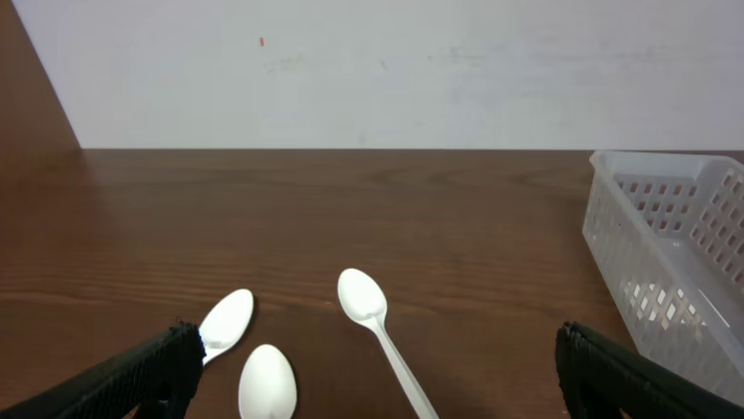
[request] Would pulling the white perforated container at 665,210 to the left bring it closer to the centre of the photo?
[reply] yes
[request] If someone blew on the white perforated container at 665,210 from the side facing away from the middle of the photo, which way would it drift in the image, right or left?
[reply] left
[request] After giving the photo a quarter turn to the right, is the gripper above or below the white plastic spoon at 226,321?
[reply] below
